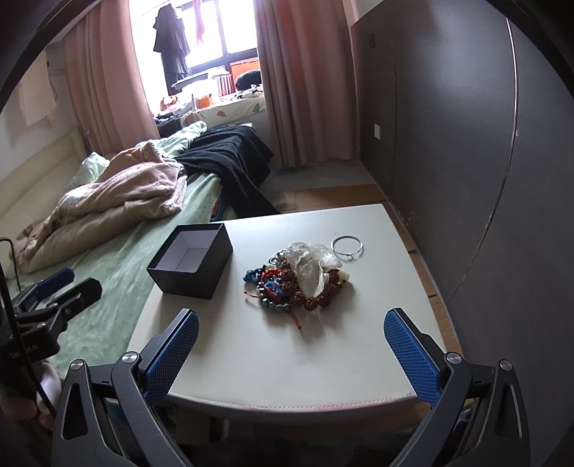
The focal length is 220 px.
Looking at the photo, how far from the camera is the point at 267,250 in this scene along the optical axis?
1.231 feet

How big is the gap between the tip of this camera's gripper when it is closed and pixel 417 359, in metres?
0.078

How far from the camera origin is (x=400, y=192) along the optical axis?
102.6cm

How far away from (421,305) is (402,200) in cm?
91.8

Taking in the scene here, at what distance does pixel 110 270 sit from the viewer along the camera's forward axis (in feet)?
1.285

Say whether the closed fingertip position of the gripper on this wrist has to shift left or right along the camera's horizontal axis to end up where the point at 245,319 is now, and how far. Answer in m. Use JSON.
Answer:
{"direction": "left", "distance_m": 0.060}

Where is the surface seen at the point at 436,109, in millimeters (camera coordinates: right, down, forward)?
(512, -478, 534)

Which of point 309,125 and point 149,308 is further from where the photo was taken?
point 309,125

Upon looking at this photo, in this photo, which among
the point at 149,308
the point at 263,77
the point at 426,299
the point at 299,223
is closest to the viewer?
the point at 426,299

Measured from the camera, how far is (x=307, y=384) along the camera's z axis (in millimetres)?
202

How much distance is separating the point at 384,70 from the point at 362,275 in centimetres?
115.1

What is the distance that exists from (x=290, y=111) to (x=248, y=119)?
35.2 centimetres

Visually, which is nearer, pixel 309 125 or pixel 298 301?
pixel 298 301

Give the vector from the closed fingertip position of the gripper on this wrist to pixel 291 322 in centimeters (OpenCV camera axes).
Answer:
(0.1, 5.8, 13.6)

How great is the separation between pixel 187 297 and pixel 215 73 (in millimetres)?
2042

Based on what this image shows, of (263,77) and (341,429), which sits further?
(263,77)

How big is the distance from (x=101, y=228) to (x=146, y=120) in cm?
150.2

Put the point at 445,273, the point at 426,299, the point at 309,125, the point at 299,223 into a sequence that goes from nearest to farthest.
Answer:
the point at 426,299 → the point at 299,223 → the point at 445,273 → the point at 309,125

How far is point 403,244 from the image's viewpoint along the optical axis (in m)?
0.328

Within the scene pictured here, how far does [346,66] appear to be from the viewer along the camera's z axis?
112.3 cm

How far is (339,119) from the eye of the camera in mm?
1394

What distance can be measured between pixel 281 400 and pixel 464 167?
28.71 inches

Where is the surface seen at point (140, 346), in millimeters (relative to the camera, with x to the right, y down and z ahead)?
(-221, 147, 249)

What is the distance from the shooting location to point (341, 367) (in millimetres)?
210

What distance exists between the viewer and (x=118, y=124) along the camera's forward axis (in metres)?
1.313

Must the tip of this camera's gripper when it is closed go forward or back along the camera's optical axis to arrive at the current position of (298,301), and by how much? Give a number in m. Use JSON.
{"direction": "forward", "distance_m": 0.130}

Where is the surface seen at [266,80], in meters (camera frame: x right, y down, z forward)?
(-0.162, -1.135, 1.198)
